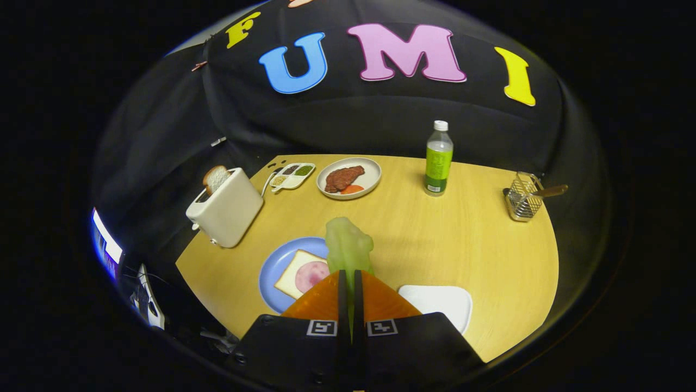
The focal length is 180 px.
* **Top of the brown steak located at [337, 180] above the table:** 3 cm
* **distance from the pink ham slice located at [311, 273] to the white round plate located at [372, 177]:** 36 cm
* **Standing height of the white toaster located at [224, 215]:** 17 cm
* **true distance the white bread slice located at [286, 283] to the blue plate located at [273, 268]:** 6 cm
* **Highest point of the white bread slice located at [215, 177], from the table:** 21 cm
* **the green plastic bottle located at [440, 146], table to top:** 21 cm
